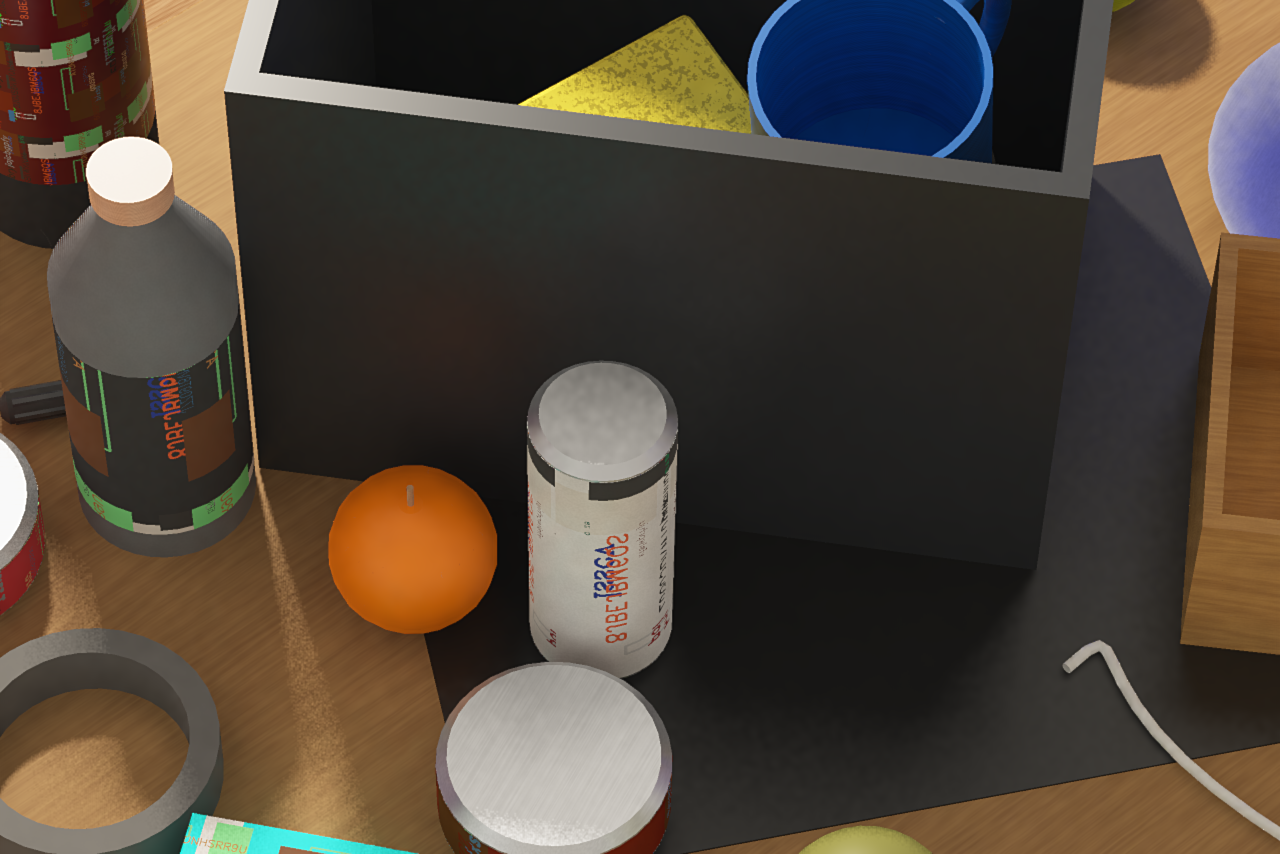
[request] What's the z-distance of the bottle at x=152, y=360 from the camera, in m?
[reply] Relative to the camera, the bottle at x=152, y=360 sits at a depth of 1.63 m.
[request] Distance of the spot at x=366, y=108 from the lens, in m?
[reply] The camera sees the spot at x=366, y=108 at a depth of 1.57 m.
[request] How far away from the viewer does the spot at x=278, y=93 sit, in m?
[reply] The estimated depth of the spot at x=278, y=93 from the camera is 1.57 m.
[request] In the actual world, the spot at x=278, y=93 is how far from the bottle at x=152, y=360, in m?
[reply] The direct distance between the spot at x=278, y=93 and the bottle at x=152, y=360 works out to 0.12 m.
[request] Give me the depth of the can at x=601, y=516. In m, please.
[reply] Measured from the camera, the can at x=601, y=516 is 1.60 m away.
[request] How distant is the can at x=601, y=516 from the spot at x=136, y=402, in m?
[reply] From the spot at x=136, y=402 to the can at x=601, y=516 it is 0.18 m.
[request] quick q: the spot at x=136, y=402 under 0.9 m from the cam?
[reply] no
[request] Looking at this photo, what's the depth of the spot at x=239, y=418, in m?
[reply] Measured from the camera, the spot at x=239, y=418 is 1.69 m away.
